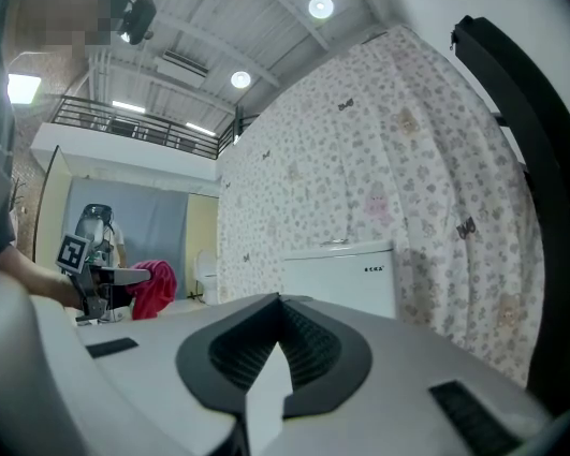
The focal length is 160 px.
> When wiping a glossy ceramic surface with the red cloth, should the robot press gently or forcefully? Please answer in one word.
Gently
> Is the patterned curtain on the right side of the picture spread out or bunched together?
The patterned curtain is hanging spread out.
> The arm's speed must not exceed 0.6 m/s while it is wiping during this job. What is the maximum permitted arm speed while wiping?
0.6 m/s
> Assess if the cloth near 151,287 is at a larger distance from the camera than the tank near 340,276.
no
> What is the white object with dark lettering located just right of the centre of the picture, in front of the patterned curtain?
A toilet tank
